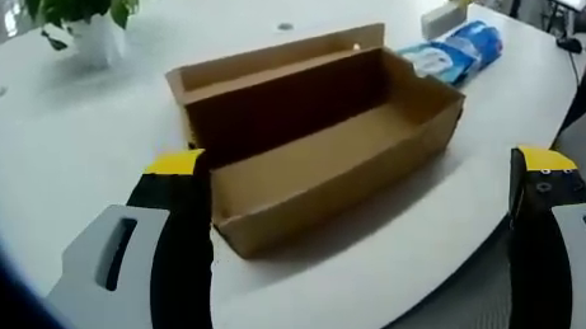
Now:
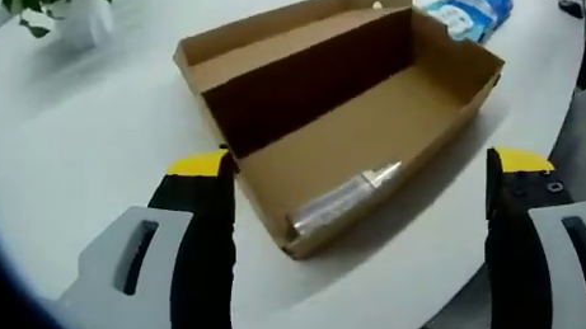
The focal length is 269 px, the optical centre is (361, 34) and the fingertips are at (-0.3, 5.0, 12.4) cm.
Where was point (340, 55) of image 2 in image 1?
[310, 86]
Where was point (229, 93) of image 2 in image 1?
[212, 108]
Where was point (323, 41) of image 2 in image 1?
[296, 72]
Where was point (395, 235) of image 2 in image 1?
[345, 249]
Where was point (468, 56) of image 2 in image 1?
[427, 90]
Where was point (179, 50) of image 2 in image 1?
[176, 73]
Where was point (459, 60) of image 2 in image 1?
[419, 94]
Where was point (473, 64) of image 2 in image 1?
[431, 97]
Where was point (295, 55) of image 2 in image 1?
[267, 82]
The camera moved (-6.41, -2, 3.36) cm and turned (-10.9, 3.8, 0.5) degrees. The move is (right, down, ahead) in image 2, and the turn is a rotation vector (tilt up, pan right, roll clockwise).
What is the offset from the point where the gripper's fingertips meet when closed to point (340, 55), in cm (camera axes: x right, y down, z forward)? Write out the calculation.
Same point in image 1: (310, 86)
Lens distortion: small
With the camera's turn undone = (310, 86) rotated by (10.9, -3.8, -0.5) degrees = (293, 35)
Shift in x = 293 - 340 = -47 px
Pixels from centre = 293 - 361 = -68 px
Depth = (focal length · move right - pixels from centre · move ahead) / shift = (269 · (-6.41) - (-68) · 3.36) / (-47) = (-1724.29 - (-228.48)) / (-47) = -1495.81 / (-47) = 31.8 cm
Right of the camera = (x - centre x) · depth / focal length = (340 - 361) · 31.8 / 269 = -2.5 cm
Down from the camera = (y - centre y) · depth / focal length = (55 - 34) · 31.8 / 269 = 2.5 cm
From the fingertips = (right, down, depth) - fingertips = (-2.5, 2.5, 31.8) - (-0.3, 5.0, 12.4) = (-2.2, -2.5, 19.4) cm
Between the fingers? no
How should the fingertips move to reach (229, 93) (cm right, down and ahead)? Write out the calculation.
Same point in image 1: (212, 108)
Lens distortion: too large to triangulate
Depth ≈ 22.6 cm
Right of the camera ≈ -12.3 cm
Down from the camera ≈ 5.5 cm
From the fingertips = (right, down, depth) - fingertips = (-12.3, 5.5, 22.6) - (-0.3, 5.0, 12.4) = (-12.0, 0.5, 10.2) cm
Between the fingers? no
